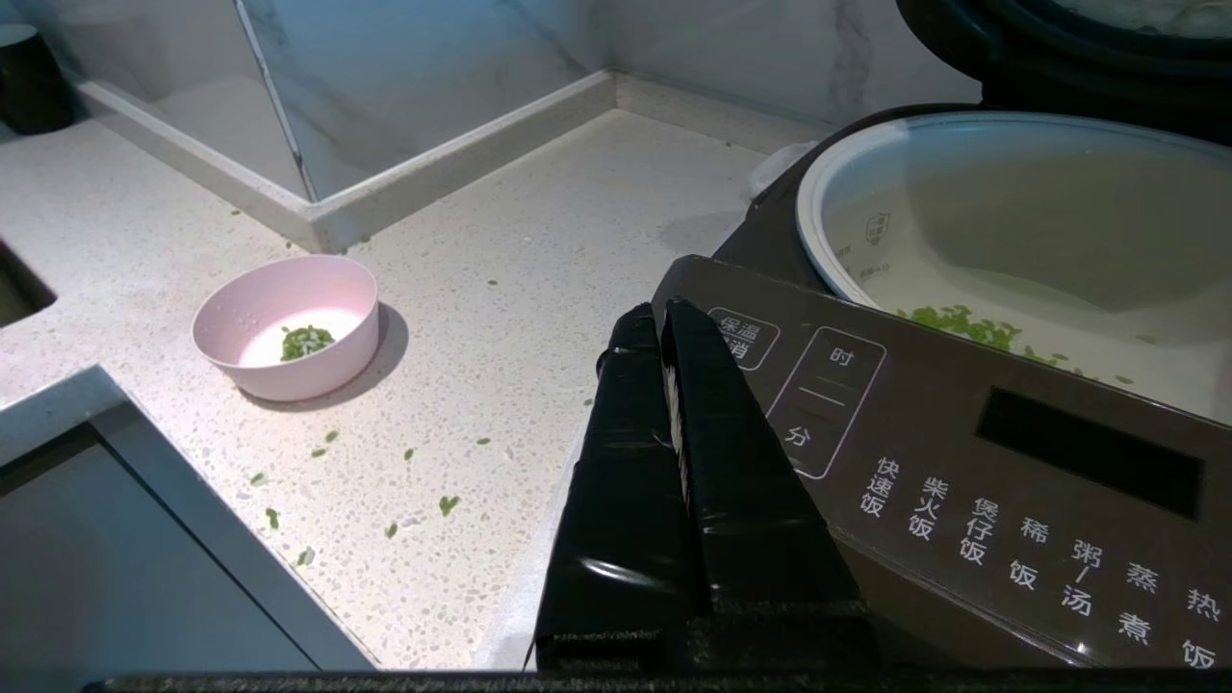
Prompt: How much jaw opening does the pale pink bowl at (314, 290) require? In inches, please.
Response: 4.7 in

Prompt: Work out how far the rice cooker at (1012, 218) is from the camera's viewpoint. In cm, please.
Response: 35.5 cm

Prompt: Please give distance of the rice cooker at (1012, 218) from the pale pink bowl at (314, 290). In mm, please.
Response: 475 mm

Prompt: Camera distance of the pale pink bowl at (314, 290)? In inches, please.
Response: 18.4 in

